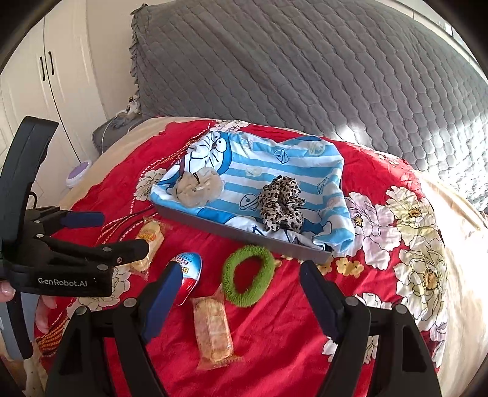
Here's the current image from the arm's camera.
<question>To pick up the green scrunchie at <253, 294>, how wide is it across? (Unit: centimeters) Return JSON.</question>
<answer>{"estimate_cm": 6.3}</answer>
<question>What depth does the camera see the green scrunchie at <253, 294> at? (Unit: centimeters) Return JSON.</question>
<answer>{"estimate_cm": 20.6}</answer>
